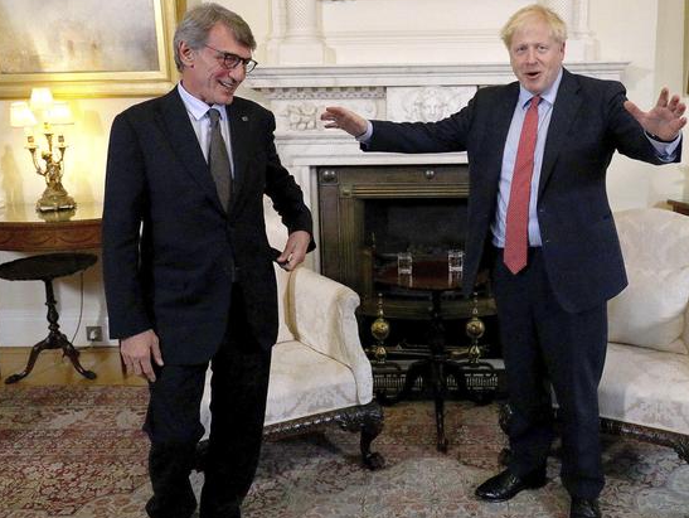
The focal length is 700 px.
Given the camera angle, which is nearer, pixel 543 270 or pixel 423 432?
pixel 543 270

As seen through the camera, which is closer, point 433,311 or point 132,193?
point 132,193

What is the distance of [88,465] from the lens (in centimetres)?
271

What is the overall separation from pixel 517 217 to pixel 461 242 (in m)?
1.82

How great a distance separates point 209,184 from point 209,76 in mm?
265

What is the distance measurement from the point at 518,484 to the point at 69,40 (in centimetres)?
313

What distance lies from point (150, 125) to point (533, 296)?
4.10 feet

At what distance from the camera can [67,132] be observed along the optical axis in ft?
12.7

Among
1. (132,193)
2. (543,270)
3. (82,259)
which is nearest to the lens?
(132,193)

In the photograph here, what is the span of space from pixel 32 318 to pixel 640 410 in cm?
331

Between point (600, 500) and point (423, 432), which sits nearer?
point (600, 500)

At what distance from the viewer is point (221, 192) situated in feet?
5.87

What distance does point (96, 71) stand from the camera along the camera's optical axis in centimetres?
377

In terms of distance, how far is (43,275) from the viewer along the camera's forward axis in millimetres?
3378

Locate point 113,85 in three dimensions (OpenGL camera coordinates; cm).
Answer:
(-126, 95, -377)

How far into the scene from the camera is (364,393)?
8.38 feet

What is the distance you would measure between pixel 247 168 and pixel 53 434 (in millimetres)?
1803

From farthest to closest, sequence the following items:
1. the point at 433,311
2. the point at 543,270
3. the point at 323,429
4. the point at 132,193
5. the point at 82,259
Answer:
the point at 82,259 → the point at 433,311 → the point at 323,429 → the point at 543,270 → the point at 132,193

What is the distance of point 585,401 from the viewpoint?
7.18ft

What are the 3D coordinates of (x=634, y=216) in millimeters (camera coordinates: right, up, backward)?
(1165, 173, -2863)

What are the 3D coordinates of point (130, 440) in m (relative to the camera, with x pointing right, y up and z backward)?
(-0.89, -0.76, -2.91)

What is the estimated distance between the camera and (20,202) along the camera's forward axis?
13.1 feet

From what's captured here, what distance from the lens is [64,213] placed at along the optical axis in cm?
361
